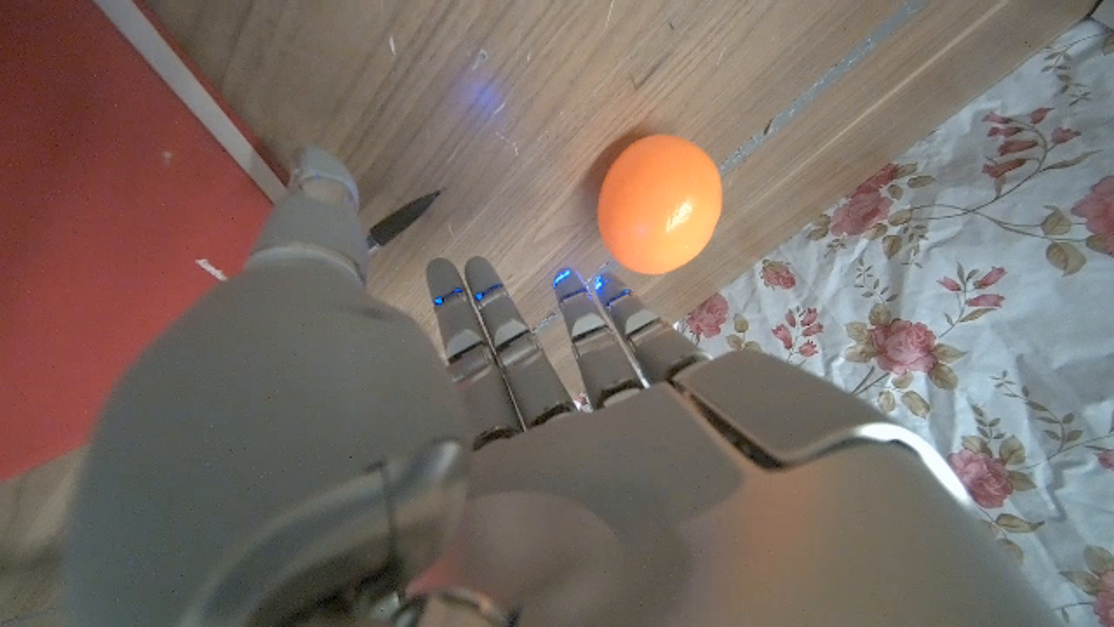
Which would the camera see as farther away: the orange ball or the notebook?
=> the orange ball
Grasp planning: width of the orange ball?
=> approx. 0.069 metres
